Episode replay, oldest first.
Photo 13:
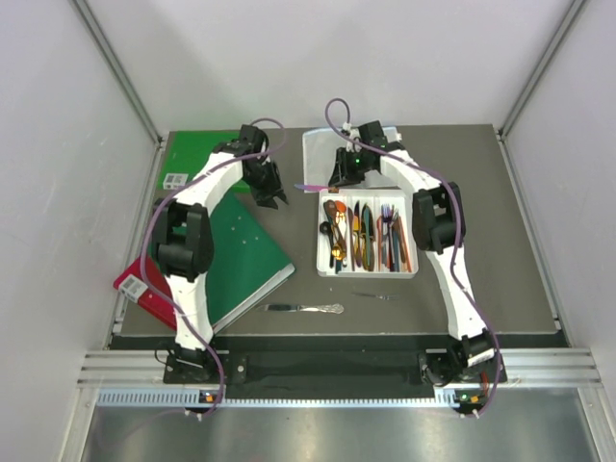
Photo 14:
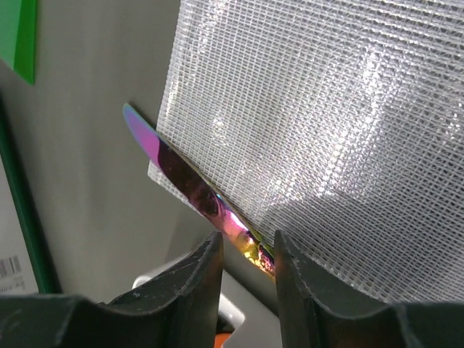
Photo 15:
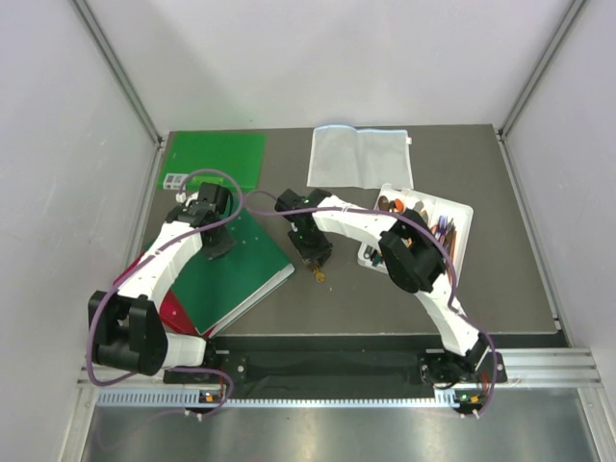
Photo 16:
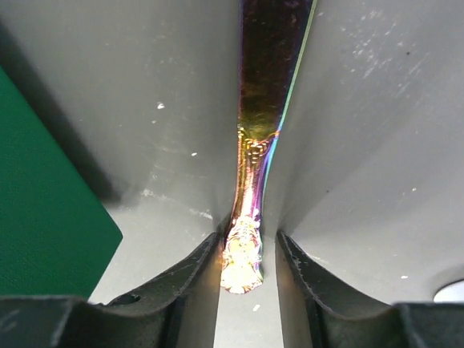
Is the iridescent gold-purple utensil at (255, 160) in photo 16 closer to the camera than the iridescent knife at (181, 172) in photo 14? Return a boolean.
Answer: true
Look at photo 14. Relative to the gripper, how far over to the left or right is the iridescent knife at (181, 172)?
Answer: left: 0.038 m
